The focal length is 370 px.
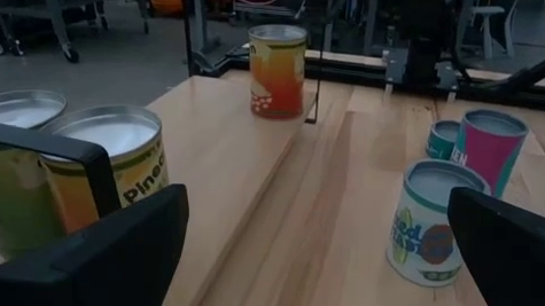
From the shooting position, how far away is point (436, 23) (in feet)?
1.83

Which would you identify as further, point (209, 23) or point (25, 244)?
point (209, 23)

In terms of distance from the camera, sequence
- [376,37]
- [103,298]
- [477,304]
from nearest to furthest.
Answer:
[103,298] → [477,304] → [376,37]

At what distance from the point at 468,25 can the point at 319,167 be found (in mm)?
2567

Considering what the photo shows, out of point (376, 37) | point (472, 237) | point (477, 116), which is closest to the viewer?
point (472, 237)

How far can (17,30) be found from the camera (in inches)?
134.92

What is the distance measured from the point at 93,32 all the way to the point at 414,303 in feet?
14.38

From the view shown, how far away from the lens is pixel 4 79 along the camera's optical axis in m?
2.87

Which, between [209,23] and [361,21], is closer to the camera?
[361,21]

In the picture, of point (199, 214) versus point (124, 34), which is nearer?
point (199, 214)

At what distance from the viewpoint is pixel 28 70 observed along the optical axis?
303.1 centimetres

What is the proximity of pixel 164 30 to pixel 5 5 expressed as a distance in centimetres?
140.0

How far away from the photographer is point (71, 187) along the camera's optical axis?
0.695ft

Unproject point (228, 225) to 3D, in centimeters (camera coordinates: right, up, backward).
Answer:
(-3.4, -5.7, -29.7)

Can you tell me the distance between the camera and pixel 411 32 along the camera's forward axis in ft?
1.95

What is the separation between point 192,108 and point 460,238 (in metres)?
0.41

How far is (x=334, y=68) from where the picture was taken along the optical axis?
2.323 ft

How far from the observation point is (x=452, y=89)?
60.8cm

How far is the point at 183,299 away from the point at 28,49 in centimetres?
399.1

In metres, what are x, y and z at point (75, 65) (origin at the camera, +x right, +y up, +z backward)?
(-1.617, 0.720, -3.114)

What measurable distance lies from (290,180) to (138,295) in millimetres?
345

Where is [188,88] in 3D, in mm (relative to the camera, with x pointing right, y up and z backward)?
(-117, 91, -529)

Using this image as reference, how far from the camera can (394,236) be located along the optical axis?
0.31m
